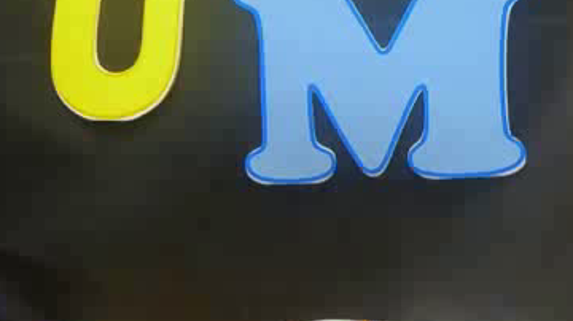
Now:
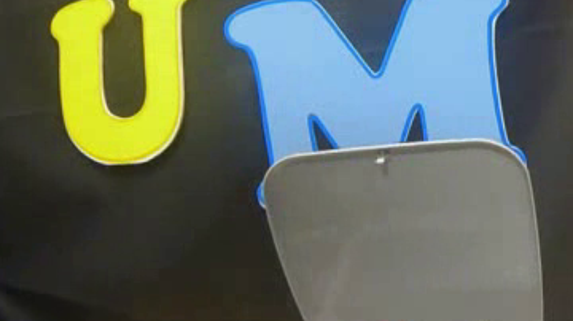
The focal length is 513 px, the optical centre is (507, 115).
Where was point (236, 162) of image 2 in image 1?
[227, 128]
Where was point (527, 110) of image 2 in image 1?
[532, 102]
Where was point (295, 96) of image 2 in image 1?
[297, 64]
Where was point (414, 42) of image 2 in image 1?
[426, 21]
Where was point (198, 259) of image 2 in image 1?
[175, 227]
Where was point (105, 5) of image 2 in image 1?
out of view
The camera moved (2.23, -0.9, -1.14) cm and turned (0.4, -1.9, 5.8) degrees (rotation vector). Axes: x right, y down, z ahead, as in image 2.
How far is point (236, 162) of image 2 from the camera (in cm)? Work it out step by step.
Match in image 1: (227, 128)
Lens distortion: too large to triangulate
Depth by eye ≈ 58.8 cm
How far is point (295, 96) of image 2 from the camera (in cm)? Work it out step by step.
Match in image 1: (297, 64)
Lens distortion: too large to triangulate
Depth by eye ≈ 58.5 cm
